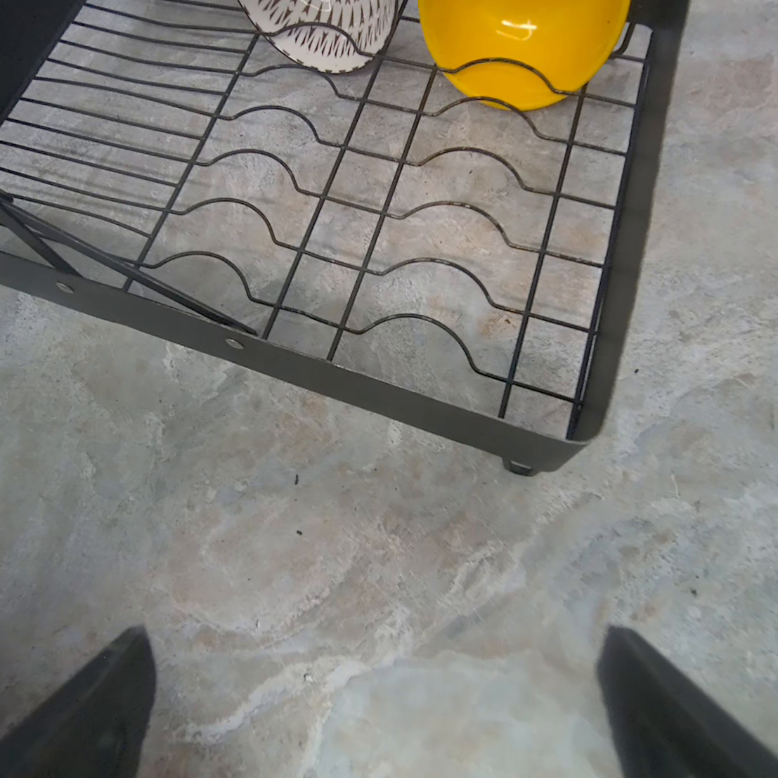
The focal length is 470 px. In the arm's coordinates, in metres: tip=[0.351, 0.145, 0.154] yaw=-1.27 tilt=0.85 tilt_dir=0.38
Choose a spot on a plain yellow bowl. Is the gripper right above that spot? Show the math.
Plain yellow bowl: pixel (523, 28)
Spot straight below the gripper: (398, 613)
Offset right in the picture ≈ 0.084 m
Offset up in the picture ≈ 0.303 m
Picture right, in the arm's axes = (cos(yaw), sin(yaw)) = (cos(-1.27), sin(-1.27)) = (0.296, -0.955)
Picture up, in the arm's axes = (-sin(yaw), cos(yaw)) = (0.955, 0.296)
Move = offset right × picture right + offset up × picture up = 0.084 × (0.296, -0.955) + 0.303 × (0.955, 0.296) = (0.314, 0.009) m
Goal = tip + move = (0.351, 0.145) + (0.314, 0.009) = (0.665, 0.154) m
Length of the move = √(0.314² + 0.009²) = 0.314 m
Lined up (within 0.02 m)? 0.314 ≥ 0.02, so no
